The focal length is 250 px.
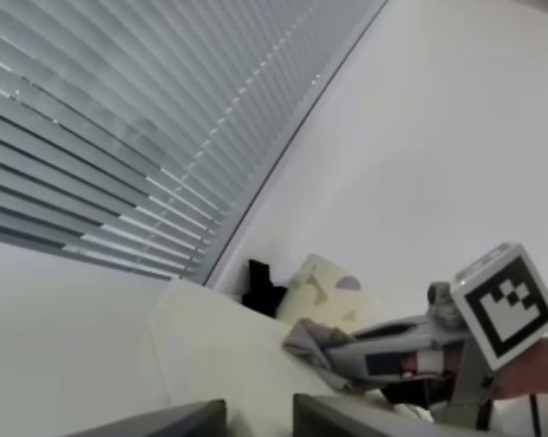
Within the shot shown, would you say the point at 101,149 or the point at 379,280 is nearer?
the point at 101,149

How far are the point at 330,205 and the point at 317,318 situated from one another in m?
0.365

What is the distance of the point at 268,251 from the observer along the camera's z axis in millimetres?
639

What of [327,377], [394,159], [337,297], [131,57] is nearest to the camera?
[327,377]

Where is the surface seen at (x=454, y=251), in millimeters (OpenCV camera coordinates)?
(462, 65, 580)

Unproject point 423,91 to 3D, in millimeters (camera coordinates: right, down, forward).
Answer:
(479, -429, 764)

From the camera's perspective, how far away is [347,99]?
0.678 metres

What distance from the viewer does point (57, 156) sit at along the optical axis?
24.5 centimetres

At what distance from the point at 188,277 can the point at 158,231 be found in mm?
136

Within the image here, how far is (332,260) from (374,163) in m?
0.315

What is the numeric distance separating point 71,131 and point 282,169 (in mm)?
403

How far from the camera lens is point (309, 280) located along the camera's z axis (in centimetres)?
53.1

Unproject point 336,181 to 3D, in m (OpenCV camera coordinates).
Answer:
(0.186, -0.113, 0.773)

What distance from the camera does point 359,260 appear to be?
0.669m

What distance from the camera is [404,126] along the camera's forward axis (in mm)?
750

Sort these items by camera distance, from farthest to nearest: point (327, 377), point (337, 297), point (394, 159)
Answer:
point (394, 159) > point (337, 297) > point (327, 377)

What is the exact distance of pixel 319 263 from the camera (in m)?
0.540

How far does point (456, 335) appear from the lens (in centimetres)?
14.3

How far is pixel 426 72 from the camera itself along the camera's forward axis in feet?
2.565

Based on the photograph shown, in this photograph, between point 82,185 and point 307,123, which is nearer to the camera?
point 82,185

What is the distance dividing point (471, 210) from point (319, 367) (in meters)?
0.648

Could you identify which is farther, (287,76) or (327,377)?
(287,76)

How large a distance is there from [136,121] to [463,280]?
1.293 ft
